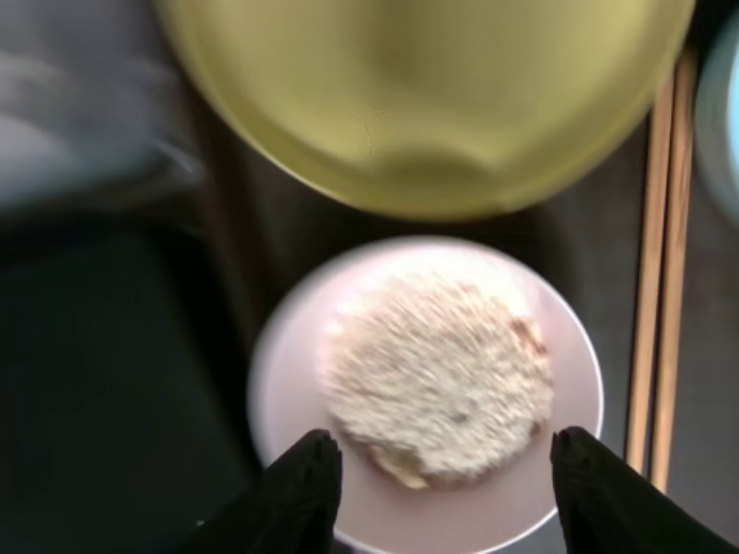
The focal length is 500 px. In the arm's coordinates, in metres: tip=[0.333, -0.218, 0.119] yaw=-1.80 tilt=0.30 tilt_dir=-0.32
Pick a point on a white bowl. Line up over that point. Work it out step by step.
White bowl: pixel (399, 520)
Where the gripper would land: (430, 321)
Offset right in the image ≈ -0.012 m
Offset up in the image ≈ -0.076 m
Image right, in the arm's axes = (cos(yaw), sin(yaw)) = (cos(-1.80), sin(-1.80)) = (-0.227, -0.974)
Image up, in the arm's axes = (-sin(yaw), cos(yaw)) = (0.974, -0.227)
Move = offset right × image right + offset up × image up = -0.012 × (-0.227, -0.974) + (-0.076) × (0.974, -0.227) = (-0.071, 0.029) m
Target = tip + move = (0.333, -0.218) + (-0.071, 0.029) = (0.262, -0.189) m
Distance to move = √((-0.071)² + 0.029²) = 0.077 m
Lined up before the move (within 0.02 m)? 0.077 ≥ 0.02, so no
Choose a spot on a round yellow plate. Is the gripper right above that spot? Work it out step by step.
Round yellow plate: pixel (438, 106)
Where the gripper would land: (430, 321)
Offset right in the image ≈ 0.003 m
Offset up in the image ≈ 0.084 m
Image right, in the arm's axes = (cos(yaw), sin(yaw)) = (cos(-1.80), sin(-1.80)) = (-0.227, -0.974)
Image up, in the arm's axes = (-sin(yaw), cos(yaw)) = (0.974, -0.227)
Move = offset right × image right + offset up × image up = 0.003 × (-0.227, -0.974) + 0.084 × (0.974, -0.227) = (0.081, -0.022) m
Target = tip + move = (0.333, -0.218) + (0.081, -0.022) = (0.414, -0.240) m
Distance to move = √(0.081² + (-0.022)²) = 0.084 m
Lined up (within 0.02 m)? 0.084 ≥ 0.02, so no
